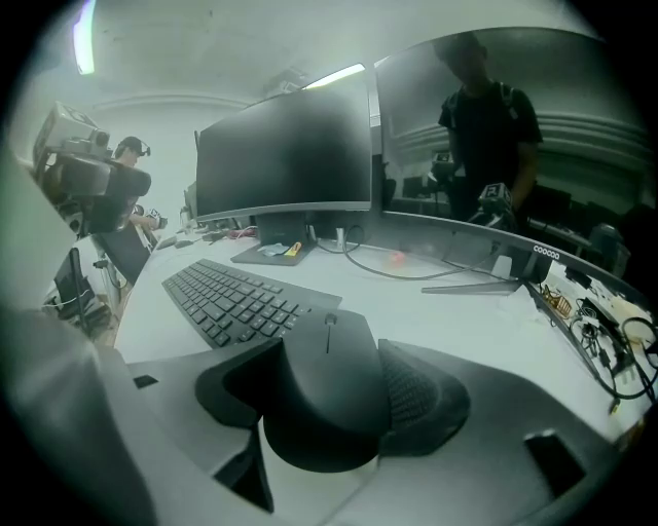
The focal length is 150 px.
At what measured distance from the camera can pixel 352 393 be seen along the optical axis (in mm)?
71

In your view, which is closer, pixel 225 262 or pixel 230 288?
pixel 230 288

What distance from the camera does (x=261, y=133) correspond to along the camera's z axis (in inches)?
12.08

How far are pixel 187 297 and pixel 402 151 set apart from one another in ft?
1.558

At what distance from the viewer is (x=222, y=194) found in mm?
373

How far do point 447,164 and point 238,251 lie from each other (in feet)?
1.976

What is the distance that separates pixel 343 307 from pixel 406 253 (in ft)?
0.860

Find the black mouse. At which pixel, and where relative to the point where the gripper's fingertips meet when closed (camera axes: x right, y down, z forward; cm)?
[323, 396], offset (0.4, 1.9, -3.7)

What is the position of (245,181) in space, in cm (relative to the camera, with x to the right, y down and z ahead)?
(-22.0, -21.8, 34.9)

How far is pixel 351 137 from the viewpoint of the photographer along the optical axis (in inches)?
10.80

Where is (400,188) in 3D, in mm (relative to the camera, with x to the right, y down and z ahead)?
(139, -150, 272)

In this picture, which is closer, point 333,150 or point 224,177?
point 333,150

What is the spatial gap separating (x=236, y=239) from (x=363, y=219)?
57.9cm

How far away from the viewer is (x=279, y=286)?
0.749 feet

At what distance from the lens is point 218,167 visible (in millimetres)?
355

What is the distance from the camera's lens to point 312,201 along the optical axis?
0.328m

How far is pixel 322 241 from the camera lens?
1.680ft

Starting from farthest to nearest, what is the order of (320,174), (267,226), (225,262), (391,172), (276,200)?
1. (267,226)
2. (225,262)
3. (276,200)
4. (320,174)
5. (391,172)
